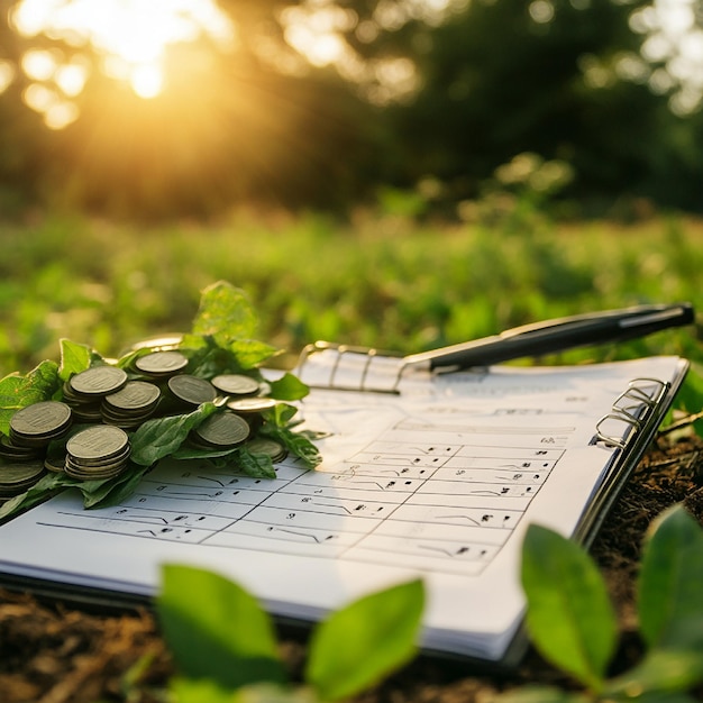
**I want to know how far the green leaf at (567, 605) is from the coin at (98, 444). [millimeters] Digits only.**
190

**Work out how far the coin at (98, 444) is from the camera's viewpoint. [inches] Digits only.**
17.2

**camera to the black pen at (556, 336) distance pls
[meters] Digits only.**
0.560

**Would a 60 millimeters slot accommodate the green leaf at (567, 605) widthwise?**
Yes

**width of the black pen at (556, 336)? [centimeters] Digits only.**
1.4

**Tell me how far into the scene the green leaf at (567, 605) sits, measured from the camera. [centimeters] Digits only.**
33.3

